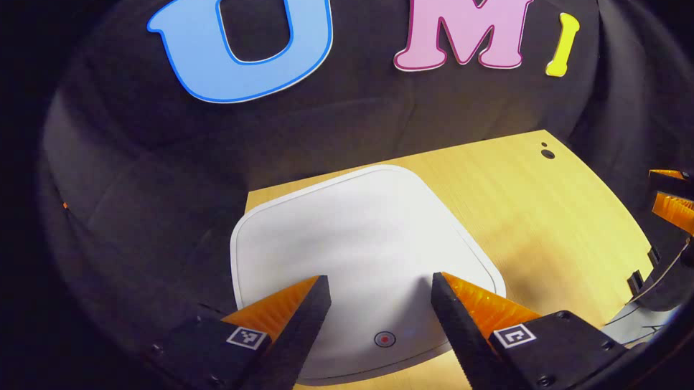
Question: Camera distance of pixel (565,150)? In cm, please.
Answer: approx. 56.8 cm

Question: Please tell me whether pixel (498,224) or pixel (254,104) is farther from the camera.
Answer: pixel (498,224)

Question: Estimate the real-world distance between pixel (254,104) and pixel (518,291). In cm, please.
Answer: approx. 69.8 cm

